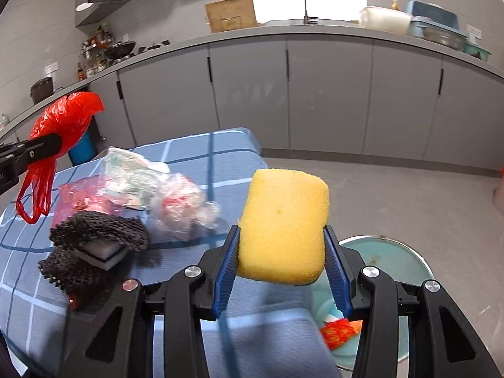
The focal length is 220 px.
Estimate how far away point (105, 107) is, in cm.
128.5
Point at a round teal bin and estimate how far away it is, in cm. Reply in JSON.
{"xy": [393, 256], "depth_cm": 32.2}
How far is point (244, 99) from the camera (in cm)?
112.0
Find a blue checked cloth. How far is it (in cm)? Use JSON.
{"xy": [268, 352], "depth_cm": 13.0}
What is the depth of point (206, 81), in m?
1.09
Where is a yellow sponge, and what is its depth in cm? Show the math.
Position in the image: (283, 220)
Opposite edges: (239, 222), (322, 229)
Apparent span = √((322 - 239)² + (229 - 222)²) = 83 px
Actual span ≈ 4.5 cm
Depth = focal length × actual span / apparent span = 220 × 4.5 / 83 = 11.9 cm
